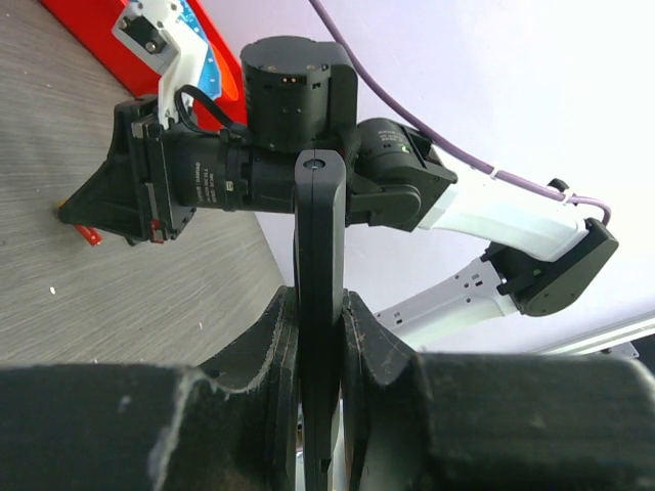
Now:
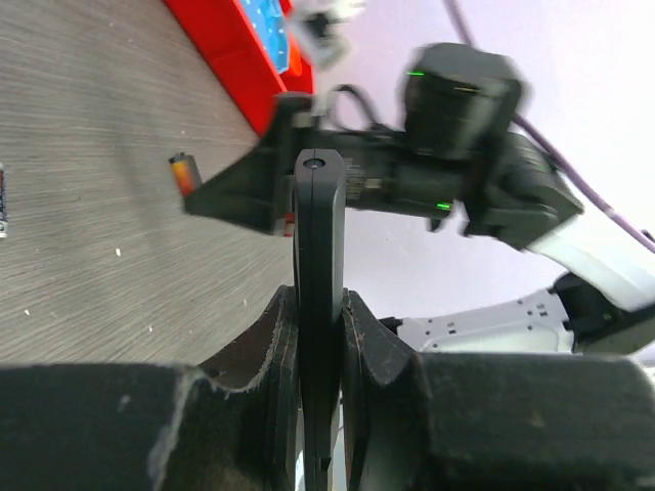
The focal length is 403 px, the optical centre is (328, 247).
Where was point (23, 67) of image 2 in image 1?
out of view
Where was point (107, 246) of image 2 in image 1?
[40, 285]
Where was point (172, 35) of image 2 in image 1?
[95, 75]
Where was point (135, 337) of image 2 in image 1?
hidden
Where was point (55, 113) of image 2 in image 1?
out of view
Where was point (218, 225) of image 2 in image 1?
[163, 253]
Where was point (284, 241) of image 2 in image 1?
[239, 262]
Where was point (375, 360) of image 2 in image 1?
on the gripper
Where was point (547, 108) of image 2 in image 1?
[474, 103]
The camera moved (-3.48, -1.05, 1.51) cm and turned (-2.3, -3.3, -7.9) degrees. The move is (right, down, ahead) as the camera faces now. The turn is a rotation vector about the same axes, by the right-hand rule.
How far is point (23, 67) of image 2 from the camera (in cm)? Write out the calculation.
Same point in image 1: out of view, so can't triangulate
Depth by eye ≈ 24.6 cm
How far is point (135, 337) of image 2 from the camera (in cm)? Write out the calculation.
Same point in image 1: hidden, so can't triangulate
Depth by eye ≈ 28.3 cm
